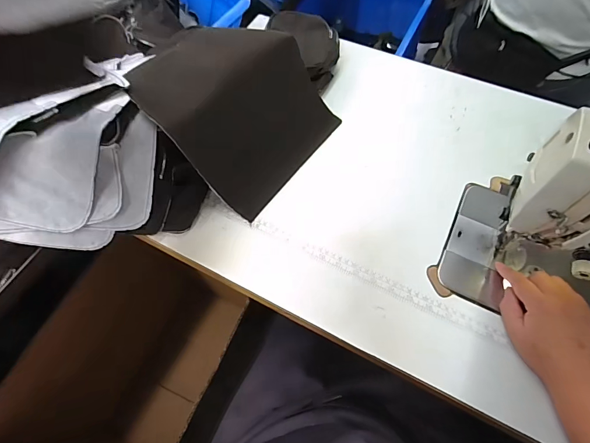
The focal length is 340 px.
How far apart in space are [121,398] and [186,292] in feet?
1.03

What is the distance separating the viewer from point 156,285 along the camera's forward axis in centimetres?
92.1

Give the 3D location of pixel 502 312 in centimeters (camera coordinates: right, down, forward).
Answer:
(25.8, 11.4, 42.3)

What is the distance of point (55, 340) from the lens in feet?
2.24

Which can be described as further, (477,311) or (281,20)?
(281,20)

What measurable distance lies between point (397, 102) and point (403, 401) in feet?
1.64

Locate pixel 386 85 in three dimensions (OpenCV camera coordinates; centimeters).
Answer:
(16.8, -24.9, 62.2)

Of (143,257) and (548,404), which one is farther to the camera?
(143,257)

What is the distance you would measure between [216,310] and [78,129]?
813 millimetres

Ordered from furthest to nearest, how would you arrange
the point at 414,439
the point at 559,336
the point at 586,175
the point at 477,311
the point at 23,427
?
the point at 23,427
the point at 414,439
the point at 477,311
the point at 559,336
the point at 586,175

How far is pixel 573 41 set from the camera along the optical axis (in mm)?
752

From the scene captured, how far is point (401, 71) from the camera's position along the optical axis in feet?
2.00

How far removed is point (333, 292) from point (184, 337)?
2.415 feet

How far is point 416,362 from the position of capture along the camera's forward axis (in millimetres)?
411

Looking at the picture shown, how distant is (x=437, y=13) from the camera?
1.41 m

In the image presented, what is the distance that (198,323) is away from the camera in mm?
1076

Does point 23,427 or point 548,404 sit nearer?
point 548,404

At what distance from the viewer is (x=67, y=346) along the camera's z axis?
72.0 centimetres

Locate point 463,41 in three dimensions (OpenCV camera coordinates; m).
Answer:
(0.453, -0.486, 0.914)

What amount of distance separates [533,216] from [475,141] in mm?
256

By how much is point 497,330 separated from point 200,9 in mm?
757

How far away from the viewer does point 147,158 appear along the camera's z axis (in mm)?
445

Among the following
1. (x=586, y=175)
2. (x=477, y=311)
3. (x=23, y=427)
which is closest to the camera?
(x=586, y=175)
